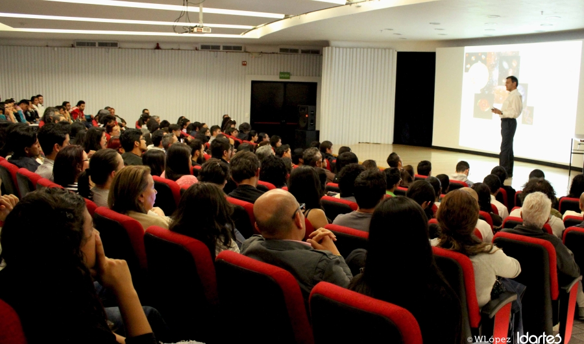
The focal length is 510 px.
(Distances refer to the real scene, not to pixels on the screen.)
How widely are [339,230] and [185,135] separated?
7.04 meters

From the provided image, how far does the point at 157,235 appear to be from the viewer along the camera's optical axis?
7.11ft

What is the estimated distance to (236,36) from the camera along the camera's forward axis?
45.2 ft

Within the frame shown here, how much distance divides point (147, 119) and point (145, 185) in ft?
32.2

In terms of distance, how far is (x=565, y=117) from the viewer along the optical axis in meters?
10.4

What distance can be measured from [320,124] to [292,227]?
13.2 meters

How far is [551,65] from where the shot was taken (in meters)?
10.5

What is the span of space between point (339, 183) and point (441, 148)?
33.3ft

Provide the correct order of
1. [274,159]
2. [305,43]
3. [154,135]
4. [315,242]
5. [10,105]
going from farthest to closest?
[305,43] > [10,105] > [154,135] > [274,159] > [315,242]

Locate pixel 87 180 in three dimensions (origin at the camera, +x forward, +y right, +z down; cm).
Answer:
(358, -144, 6)

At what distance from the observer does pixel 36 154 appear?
4.73 meters

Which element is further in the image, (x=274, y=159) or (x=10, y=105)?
(x=10, y=105)

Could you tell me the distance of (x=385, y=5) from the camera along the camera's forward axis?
8.32 metres

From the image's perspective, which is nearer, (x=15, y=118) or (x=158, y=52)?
(x=15, y=118)

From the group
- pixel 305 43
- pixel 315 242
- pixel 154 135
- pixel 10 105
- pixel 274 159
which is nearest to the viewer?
pixel 315 242

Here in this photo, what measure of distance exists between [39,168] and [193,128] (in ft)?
23.3

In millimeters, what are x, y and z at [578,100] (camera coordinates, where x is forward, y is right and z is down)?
(10133, 5692, -1425)

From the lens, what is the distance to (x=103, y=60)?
15.4 m

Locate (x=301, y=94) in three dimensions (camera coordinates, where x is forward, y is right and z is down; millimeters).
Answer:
(16234, 299, -2468)

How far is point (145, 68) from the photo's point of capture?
15.6 metres

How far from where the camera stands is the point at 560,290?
299 cm

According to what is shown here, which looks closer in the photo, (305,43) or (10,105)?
(10,105)

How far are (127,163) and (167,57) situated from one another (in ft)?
37.5
